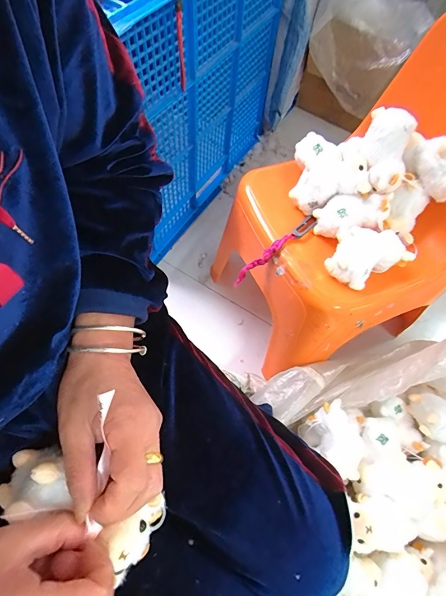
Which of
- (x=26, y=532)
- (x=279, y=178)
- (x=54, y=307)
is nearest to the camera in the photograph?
(x=26, y=532)

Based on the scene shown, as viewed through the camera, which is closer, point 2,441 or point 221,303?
point 2,441

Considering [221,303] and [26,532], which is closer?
[26,532]

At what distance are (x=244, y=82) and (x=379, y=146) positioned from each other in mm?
451

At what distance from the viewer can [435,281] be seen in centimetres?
54.9

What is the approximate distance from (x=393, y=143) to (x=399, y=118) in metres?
0.034

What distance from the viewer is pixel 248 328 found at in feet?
2.691

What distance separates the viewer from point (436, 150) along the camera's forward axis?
0.492 metres

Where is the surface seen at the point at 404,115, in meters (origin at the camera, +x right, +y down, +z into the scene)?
(0.274, -0.274, 0.503)

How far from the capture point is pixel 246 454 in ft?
0.972

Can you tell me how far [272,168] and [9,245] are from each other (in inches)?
20.57

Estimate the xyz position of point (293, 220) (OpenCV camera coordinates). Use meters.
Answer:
(0.129, -0.141, 0.607)

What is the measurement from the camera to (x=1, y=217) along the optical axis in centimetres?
19.1

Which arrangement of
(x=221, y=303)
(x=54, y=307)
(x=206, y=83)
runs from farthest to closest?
(x=221, y=303)
(x=206, y=83)
(x=54, y=307)

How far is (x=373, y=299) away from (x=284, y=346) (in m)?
0.181

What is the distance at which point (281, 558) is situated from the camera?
0.262m

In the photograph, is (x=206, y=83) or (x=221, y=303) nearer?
(x=206, y=83)

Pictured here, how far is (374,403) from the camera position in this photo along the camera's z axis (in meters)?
0.633

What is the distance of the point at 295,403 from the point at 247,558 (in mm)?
325

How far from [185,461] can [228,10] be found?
76.8 cm

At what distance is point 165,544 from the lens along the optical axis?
28.3cm

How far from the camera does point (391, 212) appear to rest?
0.569 m

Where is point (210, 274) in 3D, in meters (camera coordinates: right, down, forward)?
(-0.032, -0.062, 0.876)
